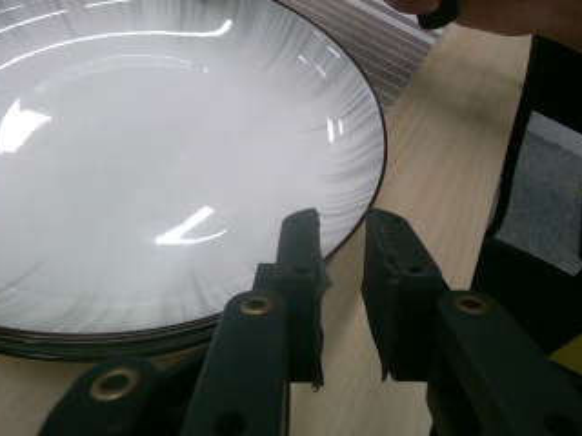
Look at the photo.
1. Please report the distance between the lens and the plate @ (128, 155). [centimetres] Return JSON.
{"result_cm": 17.2}
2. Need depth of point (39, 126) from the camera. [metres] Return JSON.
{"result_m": 0.165}
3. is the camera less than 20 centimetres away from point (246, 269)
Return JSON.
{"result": true}
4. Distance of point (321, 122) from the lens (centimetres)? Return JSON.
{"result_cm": 18.8}
